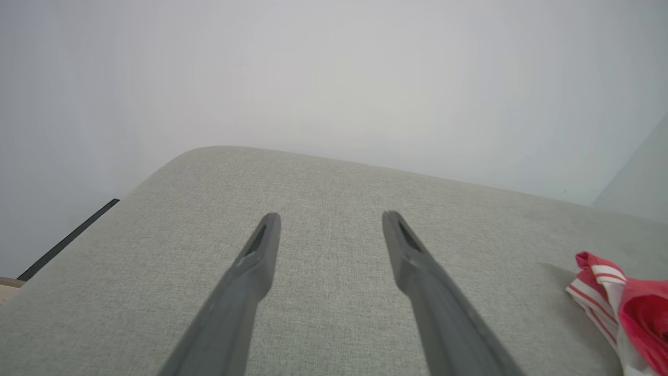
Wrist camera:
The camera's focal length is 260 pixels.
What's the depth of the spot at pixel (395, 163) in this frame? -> 64.8cm
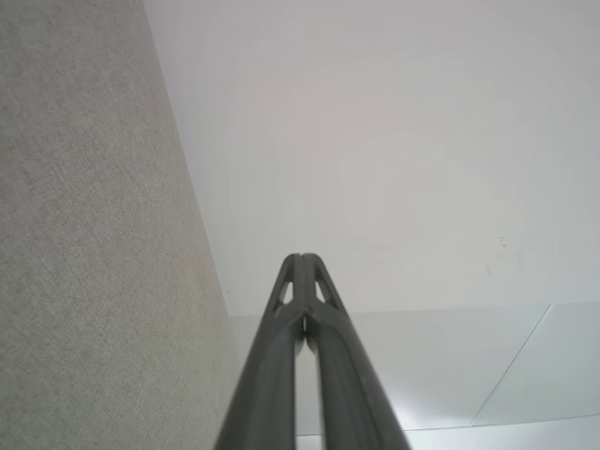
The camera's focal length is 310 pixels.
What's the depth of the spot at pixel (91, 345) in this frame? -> 20.0cm
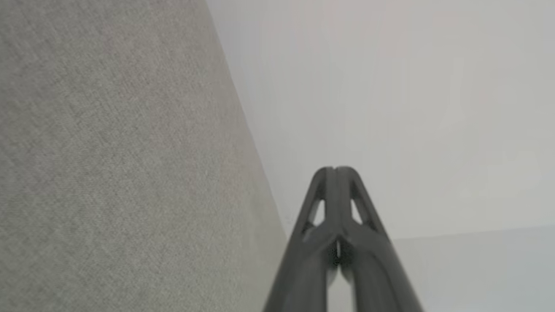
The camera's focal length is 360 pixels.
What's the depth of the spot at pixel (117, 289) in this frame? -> 21.6cm
